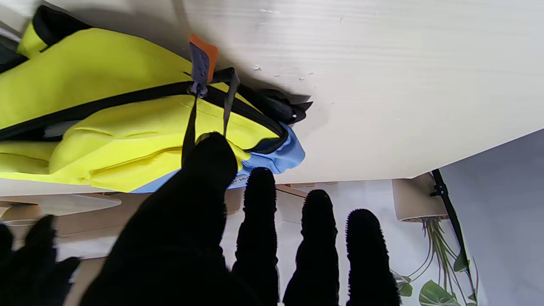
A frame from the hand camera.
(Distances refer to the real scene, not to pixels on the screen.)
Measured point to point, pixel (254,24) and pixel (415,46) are fifteen centimetres apart.
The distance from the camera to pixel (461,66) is twenty-four centimetres.
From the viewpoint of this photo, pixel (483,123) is thirty-eight centimetres away.
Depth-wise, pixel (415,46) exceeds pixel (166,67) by four centimetres.
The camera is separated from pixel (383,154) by forty-nine centimetres.
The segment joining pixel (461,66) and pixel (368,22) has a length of fourteen centimetres.
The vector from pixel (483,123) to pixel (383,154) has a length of seventeen centimetres.
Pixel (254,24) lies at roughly eighteen centimetres from the camera.
